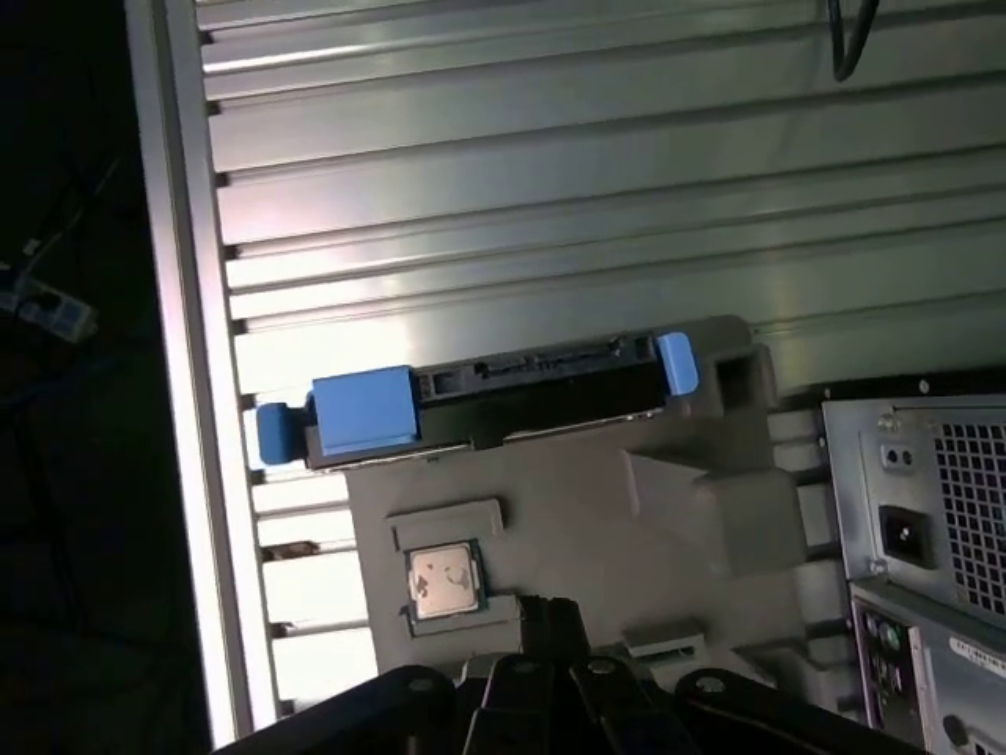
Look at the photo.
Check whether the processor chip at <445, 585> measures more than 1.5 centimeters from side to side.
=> yes
